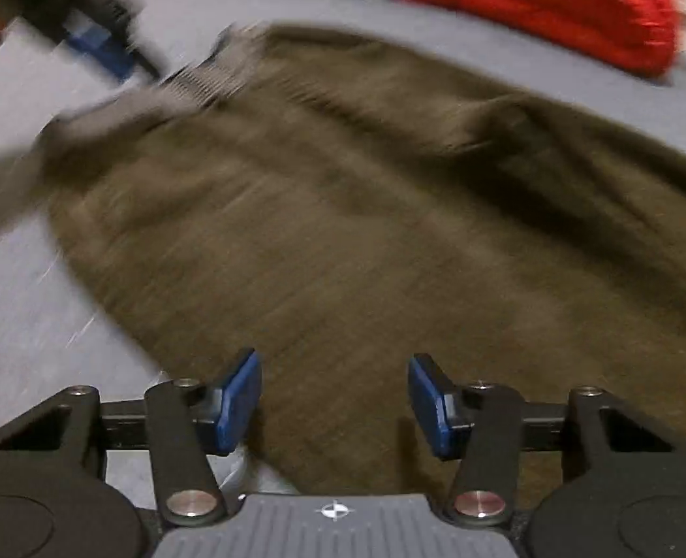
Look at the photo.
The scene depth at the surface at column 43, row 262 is 29.1 cm.
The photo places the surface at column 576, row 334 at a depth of 24.9 cm.
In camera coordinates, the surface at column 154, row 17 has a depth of 75.1 cm.
